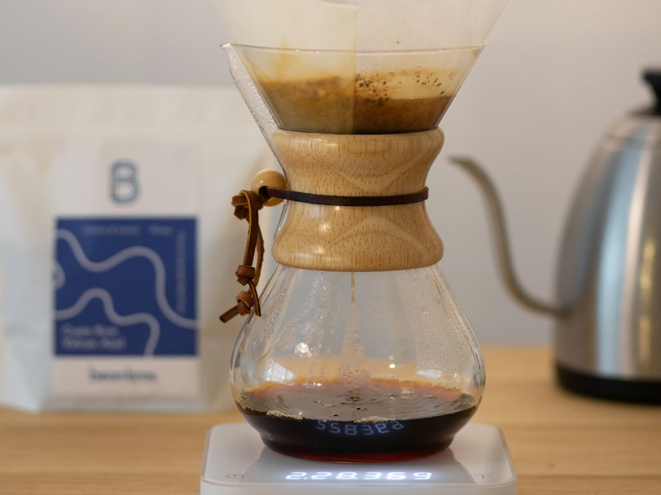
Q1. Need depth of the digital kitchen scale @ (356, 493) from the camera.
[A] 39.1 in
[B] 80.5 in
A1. A

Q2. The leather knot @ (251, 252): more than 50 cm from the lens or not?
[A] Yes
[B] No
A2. A

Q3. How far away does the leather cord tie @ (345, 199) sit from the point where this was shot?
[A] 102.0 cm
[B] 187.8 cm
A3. A

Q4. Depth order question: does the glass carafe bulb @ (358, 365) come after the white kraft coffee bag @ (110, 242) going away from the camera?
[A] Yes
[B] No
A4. B

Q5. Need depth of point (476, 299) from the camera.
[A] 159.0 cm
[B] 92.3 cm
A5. A

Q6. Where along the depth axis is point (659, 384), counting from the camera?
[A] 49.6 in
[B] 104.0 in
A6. A

